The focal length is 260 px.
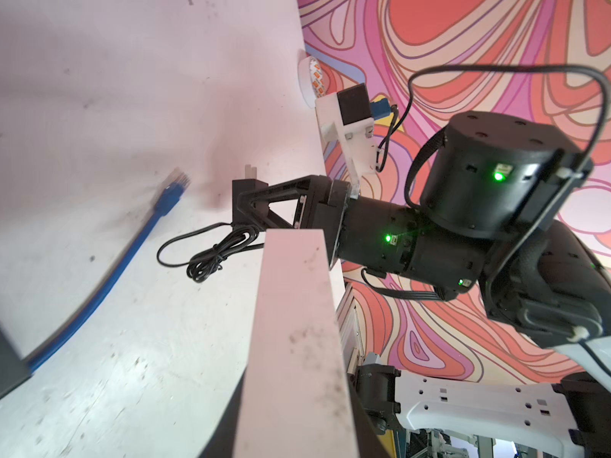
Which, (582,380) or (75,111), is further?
(582,380)

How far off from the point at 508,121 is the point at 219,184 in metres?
0.259

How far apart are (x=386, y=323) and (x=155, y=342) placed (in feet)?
2.149

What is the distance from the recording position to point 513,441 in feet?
1.085

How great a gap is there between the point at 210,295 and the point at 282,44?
0.432 metres

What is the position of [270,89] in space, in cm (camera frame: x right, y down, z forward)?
(-5.7, -21.2, 41.1)

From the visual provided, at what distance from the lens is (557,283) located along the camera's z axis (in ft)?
0.586

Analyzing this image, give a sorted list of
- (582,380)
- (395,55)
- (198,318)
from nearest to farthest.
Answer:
(198,318) → (582,380) → (395,55)

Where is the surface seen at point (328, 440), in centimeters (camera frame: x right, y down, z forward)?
(0.4, 3.8, 5.1)

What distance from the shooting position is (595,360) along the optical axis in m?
0.219

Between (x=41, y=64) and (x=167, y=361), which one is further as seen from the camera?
(x=167, y=361)

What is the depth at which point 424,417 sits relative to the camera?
367mm

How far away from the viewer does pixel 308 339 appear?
2.55 inches

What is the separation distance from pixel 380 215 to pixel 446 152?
61mm

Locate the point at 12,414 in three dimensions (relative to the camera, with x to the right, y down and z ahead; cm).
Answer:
(-16.1, 9.5, 13.4)

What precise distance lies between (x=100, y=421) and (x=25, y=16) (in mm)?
251

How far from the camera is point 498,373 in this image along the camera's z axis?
66.3 centimetres

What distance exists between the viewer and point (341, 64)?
0.599m

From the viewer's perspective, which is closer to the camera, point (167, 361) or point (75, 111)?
point (75, 111)

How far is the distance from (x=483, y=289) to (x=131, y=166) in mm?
291

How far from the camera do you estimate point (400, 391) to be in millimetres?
392

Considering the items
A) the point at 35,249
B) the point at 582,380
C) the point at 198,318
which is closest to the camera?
the point at 35,249

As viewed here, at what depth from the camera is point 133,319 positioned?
7.68 inches
